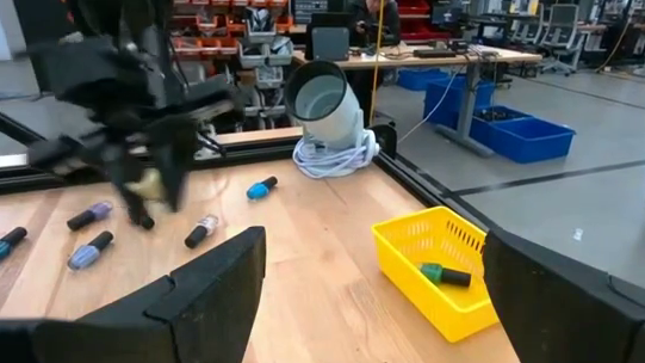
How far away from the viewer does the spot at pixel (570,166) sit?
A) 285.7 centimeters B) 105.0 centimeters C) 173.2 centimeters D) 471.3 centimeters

A

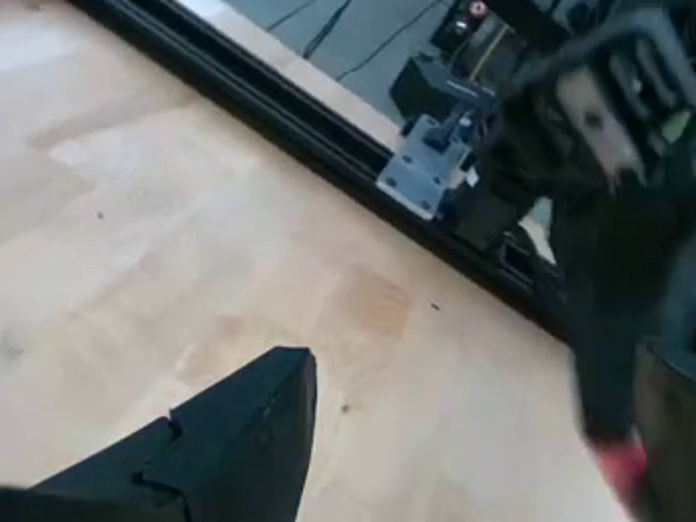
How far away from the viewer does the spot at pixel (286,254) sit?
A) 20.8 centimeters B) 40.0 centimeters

B

